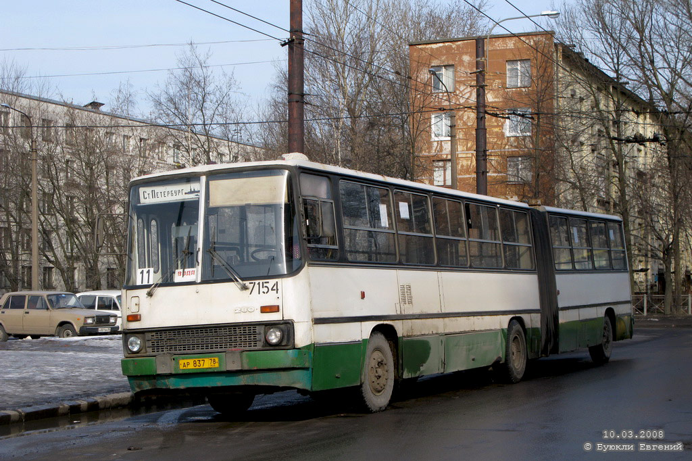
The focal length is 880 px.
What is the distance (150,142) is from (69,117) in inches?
198

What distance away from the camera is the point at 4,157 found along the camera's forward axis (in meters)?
48.2

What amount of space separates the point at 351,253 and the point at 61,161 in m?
42.8

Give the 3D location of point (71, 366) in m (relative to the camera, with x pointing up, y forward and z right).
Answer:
(-2.52, 16.20, -5.08)

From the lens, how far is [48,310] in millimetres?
28969

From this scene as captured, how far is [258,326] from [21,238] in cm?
4535

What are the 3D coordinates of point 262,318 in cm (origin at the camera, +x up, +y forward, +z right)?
(-97, 959, -91)

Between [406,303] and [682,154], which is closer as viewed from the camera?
[406,303]

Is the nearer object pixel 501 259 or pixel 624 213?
pixel 501 259

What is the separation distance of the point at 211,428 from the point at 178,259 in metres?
1.97

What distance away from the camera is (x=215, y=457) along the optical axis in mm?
7824

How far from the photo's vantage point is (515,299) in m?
15.1

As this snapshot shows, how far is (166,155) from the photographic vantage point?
163ft

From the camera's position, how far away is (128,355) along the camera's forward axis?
10281 mm

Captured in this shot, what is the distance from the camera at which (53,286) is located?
191ft

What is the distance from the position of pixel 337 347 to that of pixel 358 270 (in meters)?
1.07

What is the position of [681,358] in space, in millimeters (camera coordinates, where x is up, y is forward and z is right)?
(-2594, 17734, 6797)

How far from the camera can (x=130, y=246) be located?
1062cm

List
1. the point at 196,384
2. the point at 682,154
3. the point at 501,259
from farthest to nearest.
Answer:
the point at 682,154 > the point at 501,259 > the point at 196,384

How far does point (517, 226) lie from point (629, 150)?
31.9 m

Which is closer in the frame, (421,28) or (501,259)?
(501,259)

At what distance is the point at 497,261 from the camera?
578 inches

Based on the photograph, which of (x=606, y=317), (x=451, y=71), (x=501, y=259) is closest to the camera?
(x=501, y=259)
